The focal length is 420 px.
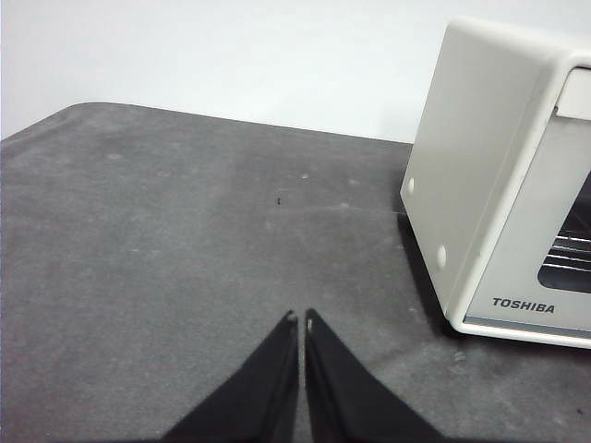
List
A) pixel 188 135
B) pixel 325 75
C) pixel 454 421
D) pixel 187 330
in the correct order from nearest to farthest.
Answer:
pixel 454 421
pixel 187 330
pixel 188 135
pixel 325 75

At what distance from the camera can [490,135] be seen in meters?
0.259

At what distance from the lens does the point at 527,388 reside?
0.934ft

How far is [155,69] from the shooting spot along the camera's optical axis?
663 millimetres

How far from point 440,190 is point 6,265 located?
34.4cm

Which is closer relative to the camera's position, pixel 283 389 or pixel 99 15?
pixel 283 389

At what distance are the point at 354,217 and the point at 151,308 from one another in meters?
0.238

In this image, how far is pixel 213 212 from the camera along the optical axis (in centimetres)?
43.1

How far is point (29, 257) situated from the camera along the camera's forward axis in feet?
1.097

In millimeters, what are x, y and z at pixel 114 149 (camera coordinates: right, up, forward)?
(-238, 92, 535)

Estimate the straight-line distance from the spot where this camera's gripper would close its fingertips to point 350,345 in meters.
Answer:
0.185

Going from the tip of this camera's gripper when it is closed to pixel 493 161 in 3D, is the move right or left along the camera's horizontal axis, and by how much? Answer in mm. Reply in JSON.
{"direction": "right", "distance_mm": 113}

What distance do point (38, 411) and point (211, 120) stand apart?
0.536m

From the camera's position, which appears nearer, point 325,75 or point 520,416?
point 520,416

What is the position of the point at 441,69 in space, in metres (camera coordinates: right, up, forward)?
(0.124, 0.136, 0.376)

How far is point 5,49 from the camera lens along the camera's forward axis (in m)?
0.654

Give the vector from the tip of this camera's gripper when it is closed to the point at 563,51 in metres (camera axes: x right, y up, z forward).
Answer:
(0.123, 0.111, 0.077)

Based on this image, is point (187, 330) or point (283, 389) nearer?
point (283, 389)

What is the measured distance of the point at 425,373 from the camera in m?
0.284

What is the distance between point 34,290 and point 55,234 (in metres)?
0.075

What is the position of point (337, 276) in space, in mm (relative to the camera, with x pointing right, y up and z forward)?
(30, -47, 365)

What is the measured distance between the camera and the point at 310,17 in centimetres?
61.9

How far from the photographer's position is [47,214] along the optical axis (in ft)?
1.281

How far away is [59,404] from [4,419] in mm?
27

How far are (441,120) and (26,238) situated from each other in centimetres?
36.5

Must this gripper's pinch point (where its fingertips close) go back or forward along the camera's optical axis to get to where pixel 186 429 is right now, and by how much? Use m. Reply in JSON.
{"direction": "back", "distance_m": 0.055}

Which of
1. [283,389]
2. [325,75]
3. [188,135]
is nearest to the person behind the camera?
[283,389]
